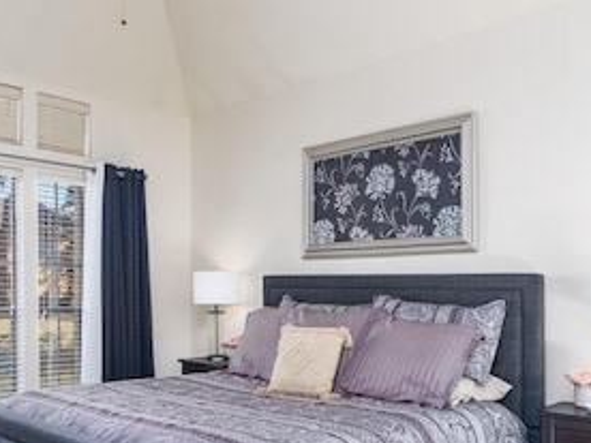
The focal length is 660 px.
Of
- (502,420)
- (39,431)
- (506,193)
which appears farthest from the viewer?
(506,193)

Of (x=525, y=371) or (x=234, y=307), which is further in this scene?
(x=234, y=307)

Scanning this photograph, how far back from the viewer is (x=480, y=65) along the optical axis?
13.0 feet

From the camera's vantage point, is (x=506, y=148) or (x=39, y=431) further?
(x=506, y=148)

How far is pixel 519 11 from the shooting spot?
3.80 metres

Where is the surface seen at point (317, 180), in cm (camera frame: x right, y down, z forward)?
(17, -28, 482)

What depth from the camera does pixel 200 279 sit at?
5.15m

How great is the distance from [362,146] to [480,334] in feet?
5.45

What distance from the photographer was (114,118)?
5510 mm

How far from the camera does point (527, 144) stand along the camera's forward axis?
147 inches

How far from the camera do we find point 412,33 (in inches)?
166

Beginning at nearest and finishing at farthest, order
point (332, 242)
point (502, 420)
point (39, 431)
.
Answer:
point (39, 431), point (502, 420), point (332, 242)

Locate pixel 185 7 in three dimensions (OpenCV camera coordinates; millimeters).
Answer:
(-815, -1568, 5075)

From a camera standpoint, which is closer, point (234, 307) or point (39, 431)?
point (39, 431)

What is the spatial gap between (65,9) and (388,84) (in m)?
2.34

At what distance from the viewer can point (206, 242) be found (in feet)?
19.0

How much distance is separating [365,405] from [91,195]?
306cm

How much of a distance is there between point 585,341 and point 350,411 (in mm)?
1384

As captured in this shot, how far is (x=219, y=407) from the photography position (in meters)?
3.06

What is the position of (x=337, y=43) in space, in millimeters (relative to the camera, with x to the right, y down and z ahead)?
(285, -1183, 4591)

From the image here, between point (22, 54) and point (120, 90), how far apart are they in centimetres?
82

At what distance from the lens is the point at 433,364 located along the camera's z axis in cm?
318

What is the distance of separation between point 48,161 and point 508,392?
144 inches
